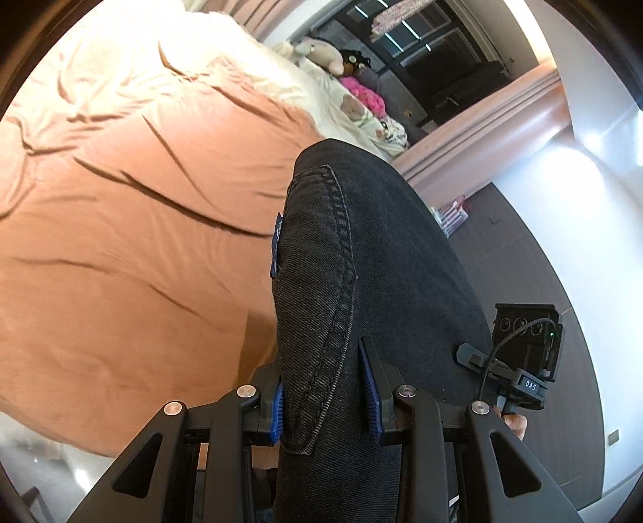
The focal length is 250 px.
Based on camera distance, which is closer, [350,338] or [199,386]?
[350,338]

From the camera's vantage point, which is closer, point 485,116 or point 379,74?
point 485,116

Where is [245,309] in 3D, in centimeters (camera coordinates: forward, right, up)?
(27.9, -9.0, -3.9)

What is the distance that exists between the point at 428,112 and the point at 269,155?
7.625 ft

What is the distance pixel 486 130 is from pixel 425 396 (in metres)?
1.835

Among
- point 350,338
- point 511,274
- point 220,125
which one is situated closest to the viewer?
point 350,338

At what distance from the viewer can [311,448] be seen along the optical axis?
0.242 ft

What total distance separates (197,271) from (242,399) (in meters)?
0.220

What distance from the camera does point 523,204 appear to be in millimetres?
1395

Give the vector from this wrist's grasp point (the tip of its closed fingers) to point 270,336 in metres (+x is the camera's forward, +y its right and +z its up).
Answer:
(0.155, -0.062, -0.038)

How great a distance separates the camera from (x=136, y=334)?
172 millimetres

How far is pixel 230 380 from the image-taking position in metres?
0.220

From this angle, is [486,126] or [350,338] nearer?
[350,338]

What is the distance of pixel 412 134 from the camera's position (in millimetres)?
1579

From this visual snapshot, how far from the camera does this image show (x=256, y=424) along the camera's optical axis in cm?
6.6

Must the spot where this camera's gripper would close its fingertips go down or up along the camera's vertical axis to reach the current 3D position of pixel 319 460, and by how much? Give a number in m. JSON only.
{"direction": "down", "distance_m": 0.033}

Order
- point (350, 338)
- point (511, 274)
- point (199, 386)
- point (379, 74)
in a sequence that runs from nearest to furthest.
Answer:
point (350, 338), point (199, 386), point (511, 274), point (379, 74)

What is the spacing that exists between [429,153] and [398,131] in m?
0.272

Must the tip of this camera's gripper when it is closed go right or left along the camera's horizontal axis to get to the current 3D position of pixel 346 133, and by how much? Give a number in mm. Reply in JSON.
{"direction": "right", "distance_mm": 125}

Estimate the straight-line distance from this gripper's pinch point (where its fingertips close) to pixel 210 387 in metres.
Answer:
0.145

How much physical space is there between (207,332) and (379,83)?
75.62 inches

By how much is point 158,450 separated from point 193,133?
47.7 centimetres

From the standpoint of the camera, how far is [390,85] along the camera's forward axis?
1734 millimetres

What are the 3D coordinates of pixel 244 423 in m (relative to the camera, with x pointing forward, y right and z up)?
(0.065, -0.025, -0.046)

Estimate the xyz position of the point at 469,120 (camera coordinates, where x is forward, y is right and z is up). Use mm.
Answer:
(1156, 965, 1018)

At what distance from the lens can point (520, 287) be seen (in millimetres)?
1302

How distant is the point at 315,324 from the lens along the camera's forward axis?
0.099 meters
